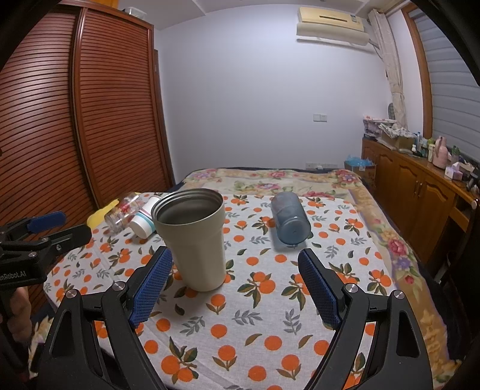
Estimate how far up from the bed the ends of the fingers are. 14.0 cm.
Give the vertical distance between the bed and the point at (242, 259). 0.0 cm.
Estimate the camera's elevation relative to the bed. 23.1 cm.
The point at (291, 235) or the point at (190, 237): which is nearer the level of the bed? The point at (291, 235).
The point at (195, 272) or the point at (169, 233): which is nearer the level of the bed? The point at (195, 272).
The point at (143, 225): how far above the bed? 4.0 cm.
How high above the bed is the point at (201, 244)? 10.0 cm.
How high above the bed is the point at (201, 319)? 0.0 cm.
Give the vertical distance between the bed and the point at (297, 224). 4.9 cm.
